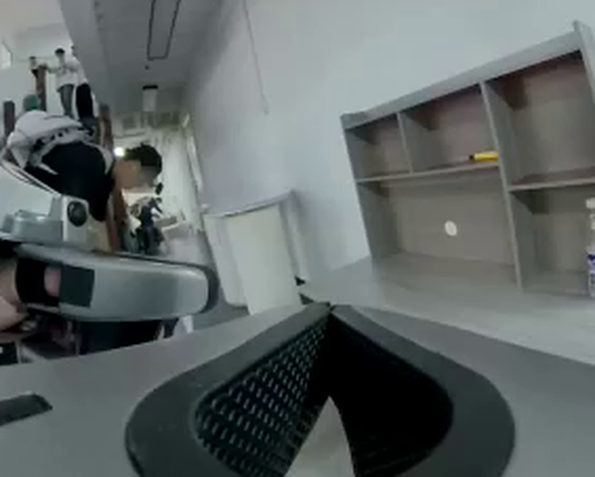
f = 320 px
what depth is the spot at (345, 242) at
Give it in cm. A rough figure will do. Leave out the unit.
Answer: 160
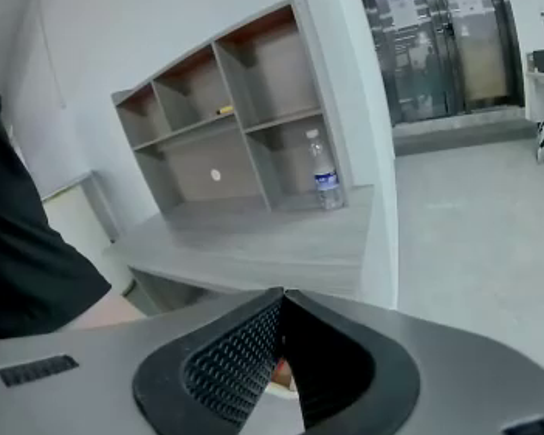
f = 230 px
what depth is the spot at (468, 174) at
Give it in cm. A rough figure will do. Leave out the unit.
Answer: 174
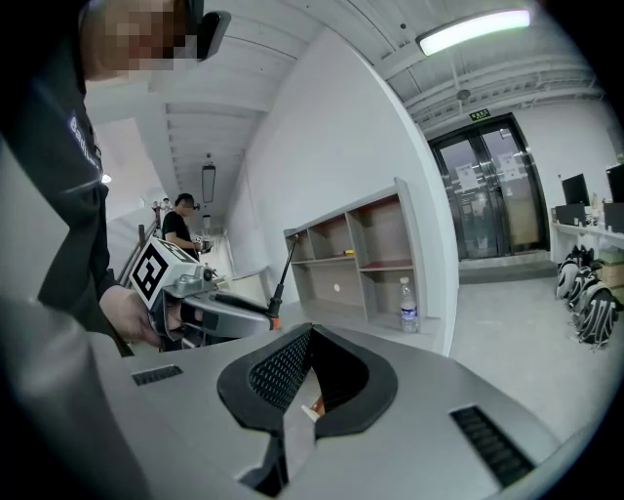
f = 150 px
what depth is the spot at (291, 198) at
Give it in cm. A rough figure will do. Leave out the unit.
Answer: 117
